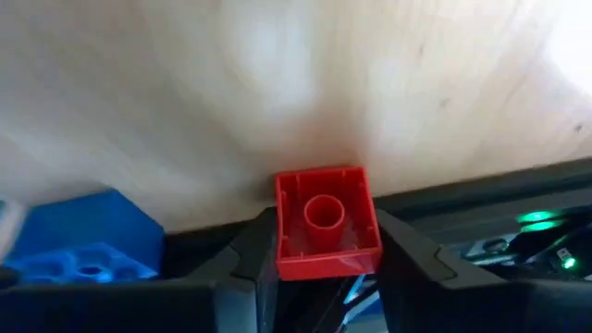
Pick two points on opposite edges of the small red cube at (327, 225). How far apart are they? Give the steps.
Physical size ≈ 3.4 cm
Edge pixels: (323, 168), (331, 276)
Apparent size = √((331 − 323)² + (276 − 168)²) = 108 px
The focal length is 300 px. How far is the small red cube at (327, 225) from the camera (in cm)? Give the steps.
Distance = focal length × physical size ÷ apparent size = 300 × 3.4 ÷ 108 = 9.4 cm
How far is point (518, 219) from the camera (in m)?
0.120
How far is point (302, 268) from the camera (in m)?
0.089
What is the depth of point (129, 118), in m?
0.073
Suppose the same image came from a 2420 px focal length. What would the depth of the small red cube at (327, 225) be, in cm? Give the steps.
Distance = focal length × physical size ÷ apparent size = 2420 × 3.4 ÷ 108 = 76.2 cm
